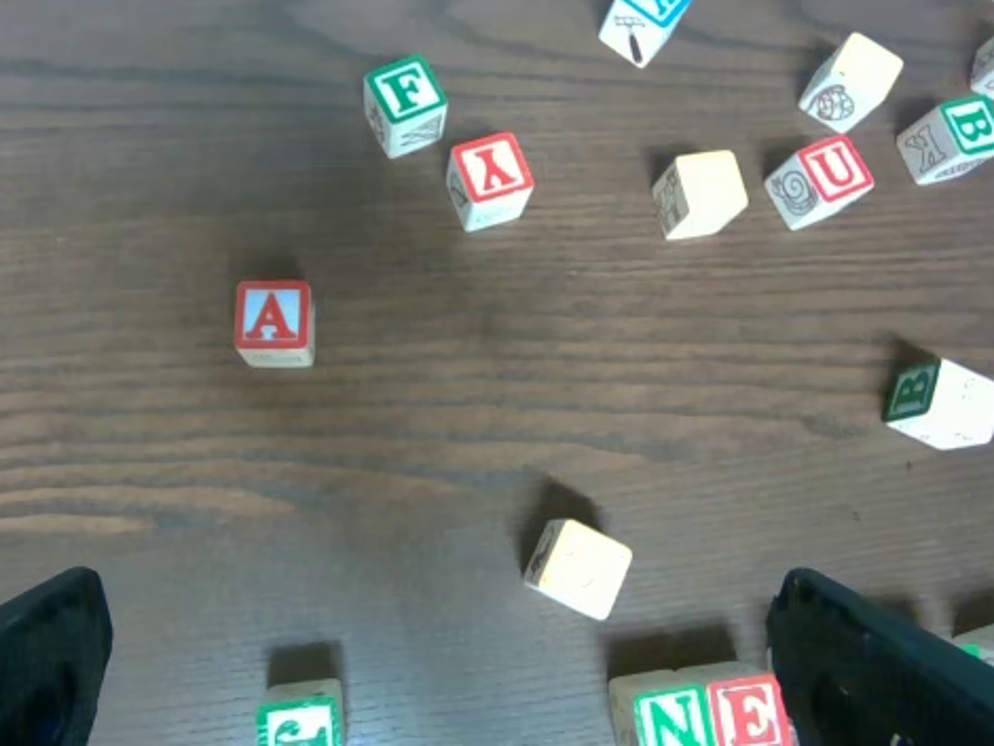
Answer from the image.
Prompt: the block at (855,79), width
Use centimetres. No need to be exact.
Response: 3

